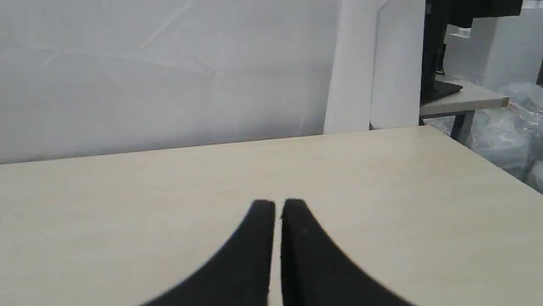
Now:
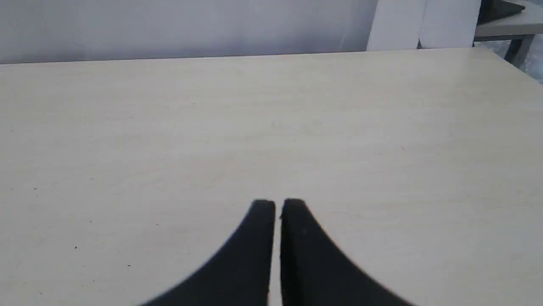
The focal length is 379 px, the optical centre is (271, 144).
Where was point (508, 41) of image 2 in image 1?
[453, 116]
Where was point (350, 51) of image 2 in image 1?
[309, 134]
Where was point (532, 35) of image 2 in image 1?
[472, 110]
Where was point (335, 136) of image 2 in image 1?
hidden
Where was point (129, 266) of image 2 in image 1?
out of view
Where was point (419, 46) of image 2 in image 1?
[370, 128]
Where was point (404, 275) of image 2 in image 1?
out of view
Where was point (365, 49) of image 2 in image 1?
[321, 132]
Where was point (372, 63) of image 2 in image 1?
[330, 145]
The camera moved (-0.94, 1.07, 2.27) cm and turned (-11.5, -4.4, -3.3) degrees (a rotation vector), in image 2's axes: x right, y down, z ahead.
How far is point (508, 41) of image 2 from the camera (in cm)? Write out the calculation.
Match in image 1: (453, 116)
Lens distortion: small
Without the rotation = (453, 116) rotated by (11.5, 4.4, 3.3) degrees = (501, 47)
Shift in x = 501 - 508 = -7 px, too small to triangulate
Depth: about 106.4 cm
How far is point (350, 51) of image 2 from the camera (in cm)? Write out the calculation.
Match in image 1: (309, 134)
Lens distortion: small
Without the rotation = (309, 134) rotated by (11.5, 4.4, 3.3) degrees = (343, 59)
Shift in y = 59 - 51 = 8 px, too small to triangulate
Depth: about 76.5 cm
